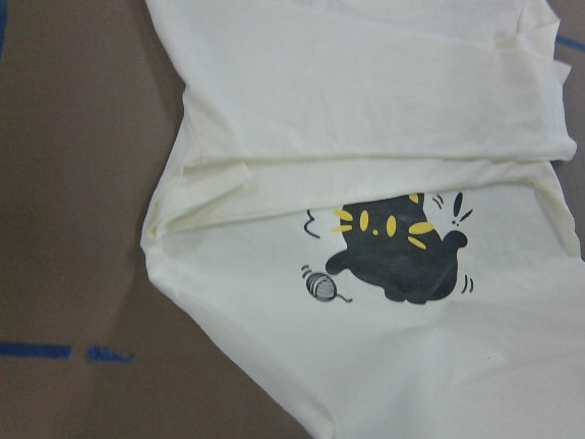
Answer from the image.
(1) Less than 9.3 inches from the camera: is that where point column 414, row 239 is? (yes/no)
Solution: No.
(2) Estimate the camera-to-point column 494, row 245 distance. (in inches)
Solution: 16.6 inches.
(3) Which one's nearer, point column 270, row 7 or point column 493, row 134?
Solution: Point column 270, row 7.
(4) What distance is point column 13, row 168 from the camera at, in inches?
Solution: 12.6 inches.
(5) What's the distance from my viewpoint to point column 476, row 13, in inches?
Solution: 17.5 inches.
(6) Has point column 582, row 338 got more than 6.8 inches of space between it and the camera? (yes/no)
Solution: Yes.
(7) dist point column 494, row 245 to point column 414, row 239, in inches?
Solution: 3.4 inches.
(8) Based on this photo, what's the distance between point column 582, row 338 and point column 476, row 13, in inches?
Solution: 12.0 inches.
